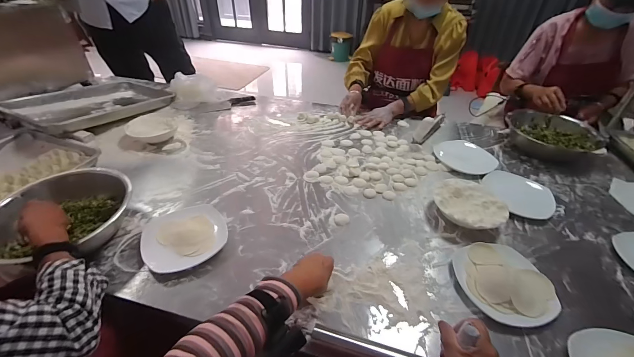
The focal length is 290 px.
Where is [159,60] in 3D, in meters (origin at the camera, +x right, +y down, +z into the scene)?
(-0.901, -0.676, 1.653)

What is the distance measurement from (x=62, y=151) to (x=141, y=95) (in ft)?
1.671

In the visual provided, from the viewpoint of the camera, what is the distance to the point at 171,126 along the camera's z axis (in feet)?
3.350

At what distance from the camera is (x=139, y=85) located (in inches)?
51.86

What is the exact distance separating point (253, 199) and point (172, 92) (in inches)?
30.04

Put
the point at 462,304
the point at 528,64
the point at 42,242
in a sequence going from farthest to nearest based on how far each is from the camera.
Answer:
the point at 528,64 > the point at 462,304 > the point at 42,242

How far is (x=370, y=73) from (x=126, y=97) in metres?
1.096

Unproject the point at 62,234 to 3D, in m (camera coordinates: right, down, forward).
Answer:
(-0.457, 0.100, 0.518)

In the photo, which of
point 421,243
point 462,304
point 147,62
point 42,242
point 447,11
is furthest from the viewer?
point 147,62

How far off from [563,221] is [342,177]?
0.612 m

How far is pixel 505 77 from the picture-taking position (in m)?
1.425

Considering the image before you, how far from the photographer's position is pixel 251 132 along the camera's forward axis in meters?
1.060

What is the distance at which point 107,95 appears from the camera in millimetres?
1232

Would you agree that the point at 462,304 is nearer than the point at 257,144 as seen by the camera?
Yes

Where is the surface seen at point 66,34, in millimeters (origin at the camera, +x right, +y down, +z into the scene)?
(-983, -567, 1134)

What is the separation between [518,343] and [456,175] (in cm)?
49.3

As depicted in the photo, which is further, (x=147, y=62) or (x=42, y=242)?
(x=147, y=62)

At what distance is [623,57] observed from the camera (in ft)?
3.811

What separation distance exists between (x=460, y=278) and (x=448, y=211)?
0.541 feet

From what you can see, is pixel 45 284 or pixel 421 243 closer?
pixel 45 284

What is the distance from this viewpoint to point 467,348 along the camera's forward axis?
417 mm

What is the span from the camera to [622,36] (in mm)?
1140

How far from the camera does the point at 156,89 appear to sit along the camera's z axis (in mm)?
1338
